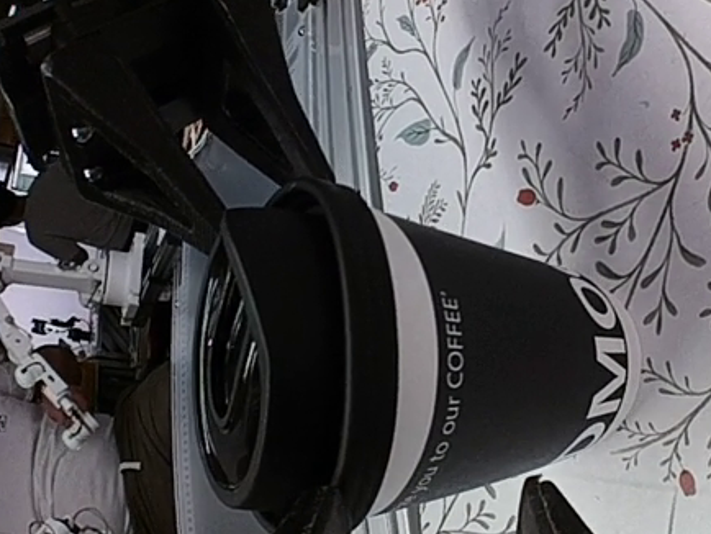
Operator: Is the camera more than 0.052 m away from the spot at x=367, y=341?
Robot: yes
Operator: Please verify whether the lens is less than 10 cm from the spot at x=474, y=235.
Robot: no
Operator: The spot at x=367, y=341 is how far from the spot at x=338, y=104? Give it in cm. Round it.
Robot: My estimate is 32 cm.
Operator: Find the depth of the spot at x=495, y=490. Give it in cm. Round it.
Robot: Maybe 21 cm.
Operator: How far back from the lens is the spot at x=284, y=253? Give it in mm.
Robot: The camera is 105 mm from the spot at x=284, y=253.
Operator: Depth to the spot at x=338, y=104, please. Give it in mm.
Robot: It's 389 mm away.
